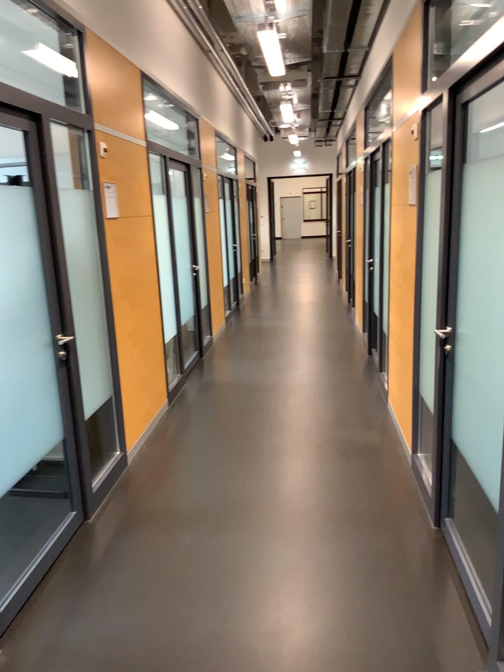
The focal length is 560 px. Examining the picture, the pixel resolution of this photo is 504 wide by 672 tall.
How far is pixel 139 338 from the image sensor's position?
4.03 metres

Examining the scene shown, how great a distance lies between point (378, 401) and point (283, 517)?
1.87 m

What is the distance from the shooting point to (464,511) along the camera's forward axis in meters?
2.88

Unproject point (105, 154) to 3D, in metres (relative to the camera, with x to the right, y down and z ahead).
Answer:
(-0.91, -1.08, 3.47)

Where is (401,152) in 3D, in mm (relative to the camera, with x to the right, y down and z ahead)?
(877, -1026, 3240)

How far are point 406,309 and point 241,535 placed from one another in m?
1.57

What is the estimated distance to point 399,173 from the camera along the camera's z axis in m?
3.26

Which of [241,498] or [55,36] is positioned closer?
[241,498]

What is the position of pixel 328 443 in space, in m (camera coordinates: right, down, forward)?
(0.53, 0.78, 3.79)

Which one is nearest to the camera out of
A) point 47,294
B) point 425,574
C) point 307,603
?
point 307,603

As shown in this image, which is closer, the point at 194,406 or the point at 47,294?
the point at 47,294

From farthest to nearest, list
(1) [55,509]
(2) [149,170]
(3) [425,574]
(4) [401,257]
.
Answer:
(2) [149,170]
(4) [401,257]
(1) [55,509]
(3) [425,574]

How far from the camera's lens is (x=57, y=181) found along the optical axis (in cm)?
279

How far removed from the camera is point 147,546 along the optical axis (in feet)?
8.91

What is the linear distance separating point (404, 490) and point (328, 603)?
1041 mm

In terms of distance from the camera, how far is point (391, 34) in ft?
12.6

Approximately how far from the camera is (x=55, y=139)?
277cm

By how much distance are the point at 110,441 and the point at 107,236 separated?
4.20 ft

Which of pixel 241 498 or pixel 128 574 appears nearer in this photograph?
pixel 128 574

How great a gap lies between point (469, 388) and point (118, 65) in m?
3.04

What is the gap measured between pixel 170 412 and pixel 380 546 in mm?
2270

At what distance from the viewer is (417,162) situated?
2990mm

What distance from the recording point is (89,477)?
3150 millimetres
